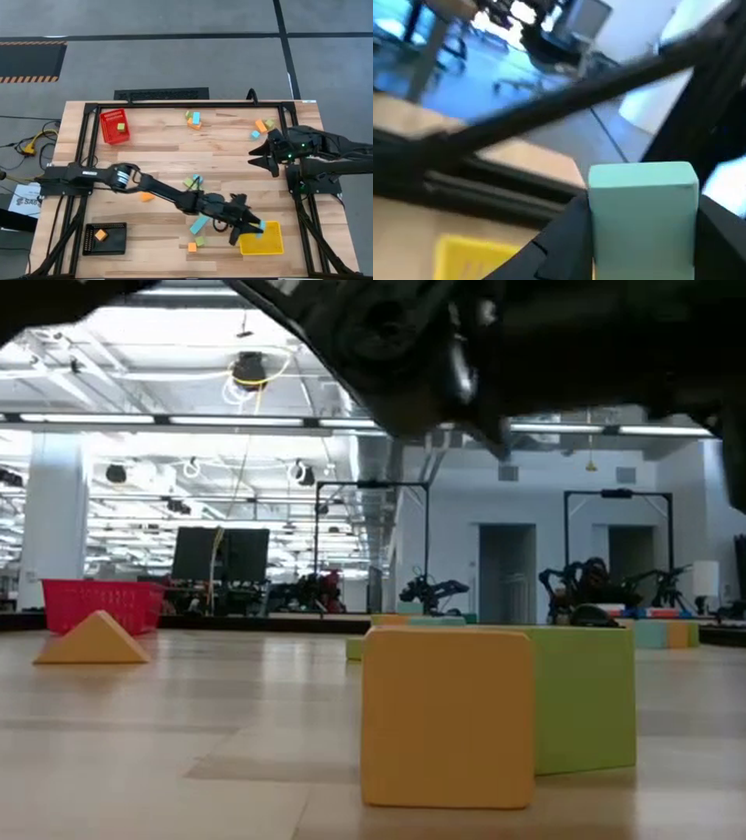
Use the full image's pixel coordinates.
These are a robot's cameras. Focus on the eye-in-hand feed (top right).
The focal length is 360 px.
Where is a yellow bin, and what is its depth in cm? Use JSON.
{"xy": [473, 259], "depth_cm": 19.6}
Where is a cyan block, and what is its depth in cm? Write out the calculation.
Position in the image: (641, 230)
Edges: (594, 254), (693, 254)
Size in pixels = 693 - 594 = 99 px
True size ~ 2.6 cm
Distance from the camera = focal length * true size / size in pixels = 360 * 2.6 / 99 = 9.5 cm
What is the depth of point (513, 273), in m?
0.063
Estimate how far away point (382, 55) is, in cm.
216.9
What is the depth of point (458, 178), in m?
0.315
